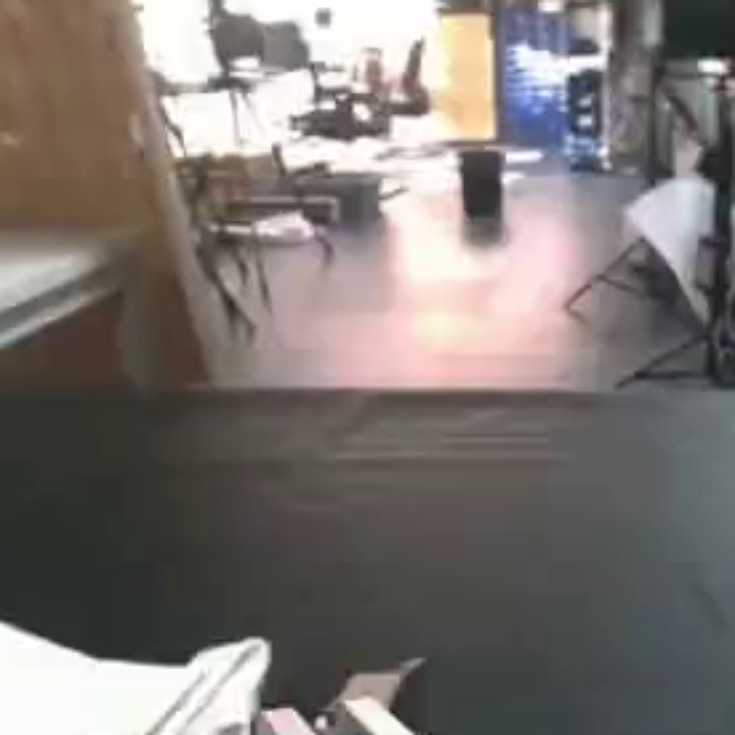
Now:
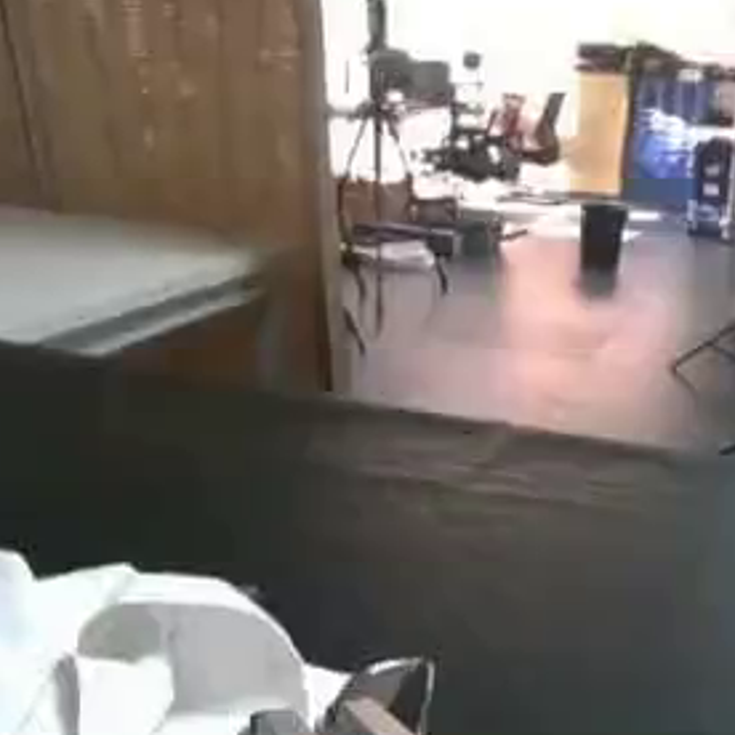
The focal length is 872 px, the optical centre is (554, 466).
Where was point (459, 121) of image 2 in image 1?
[320, 82]
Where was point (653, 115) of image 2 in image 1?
[520, 52]
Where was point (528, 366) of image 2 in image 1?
[424, 325]
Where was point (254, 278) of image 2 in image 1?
[103, 273]
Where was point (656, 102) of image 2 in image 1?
[520, 38]
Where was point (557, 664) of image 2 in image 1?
[416, 614]
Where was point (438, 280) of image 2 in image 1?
[321, 250]
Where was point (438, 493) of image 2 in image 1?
[294, 466]
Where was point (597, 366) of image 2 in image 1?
[493, 315]
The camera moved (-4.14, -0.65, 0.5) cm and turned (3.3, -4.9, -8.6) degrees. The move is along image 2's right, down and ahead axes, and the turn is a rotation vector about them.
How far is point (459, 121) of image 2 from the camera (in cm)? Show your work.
Match in image 1: (320, 82)
Lens distortion: small
With the camera's turn undone = (320, 82) rotated by (-3.3, 4.9, 8.6) degrees = (456, 122)
Disparity in x = 456 - 459 = -3 px, too small to triangulate
Estimated depth ≈ 599.9 cm
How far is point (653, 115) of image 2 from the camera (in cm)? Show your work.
Match in image 1: (520, 52)
Lens distortion: small
With the camera's turn undone = (520, 52) rotated by (-3.3, 4.9, 8.6) degrees = (652, 116)
Disparity in x = 652 - 653 = -1 px, too small to triangulate
Estimated depth ≈ 644.9 cm
